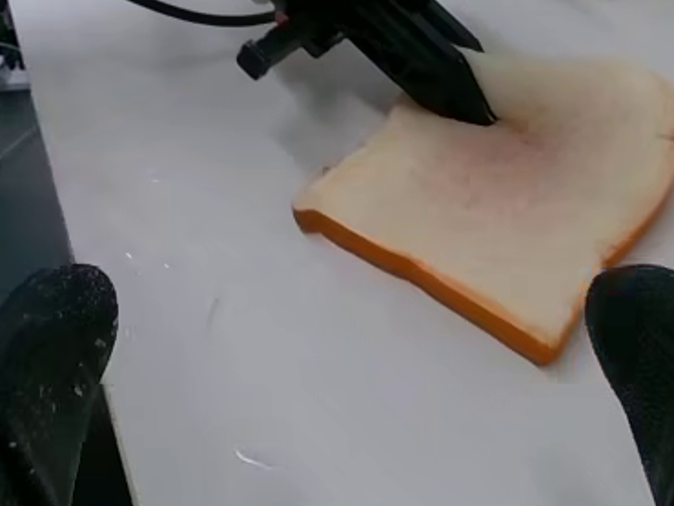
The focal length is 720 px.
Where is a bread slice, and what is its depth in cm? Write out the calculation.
Location: (498, 219)
Edge pixels: (395, 104), (632, 239)
Apparent size = √((632 - 395)² + (239 - 104)²) = 273 px
Real size ≈ 10.1 cm
Distance from the camera = focal length × real size / apparent size = 720 × 10.1 / 273 = 26.6 cm
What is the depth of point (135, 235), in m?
0.277
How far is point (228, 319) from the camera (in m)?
0.247
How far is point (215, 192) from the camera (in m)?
0.284
